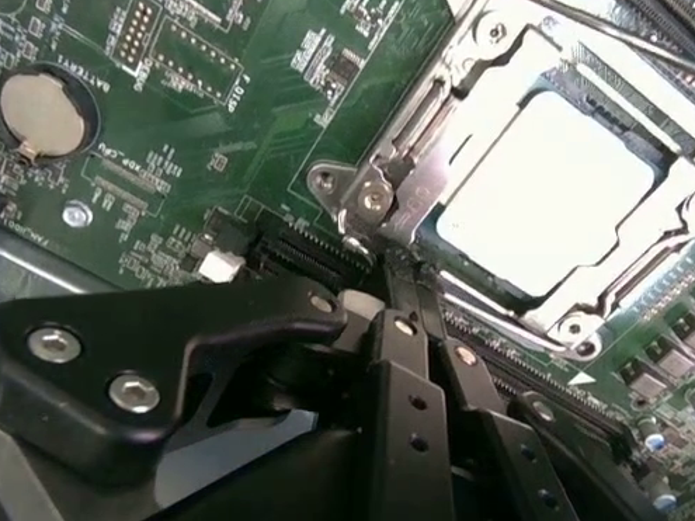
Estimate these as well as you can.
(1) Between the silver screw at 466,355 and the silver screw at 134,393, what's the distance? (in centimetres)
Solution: About 7.7 centimeters
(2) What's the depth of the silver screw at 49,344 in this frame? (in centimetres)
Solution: About 7.1 centimeters
